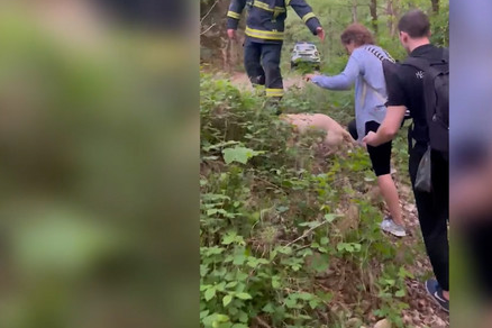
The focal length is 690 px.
From the viewpoint of this photo, the black backpack at 435,99 is 14 feet away.
Along the camera's viewing axis, the person in black jacket at 392,123 is 14 feet out.
The distance between the lens and the person in light blue hoodie at 369,109 is 15 feet.
distance from the spot at pixel 274,170 to the black backpack at 435,99 is roughly 4 feet
The black trousers at 433,211 appears at a camera distance of 14 feet.
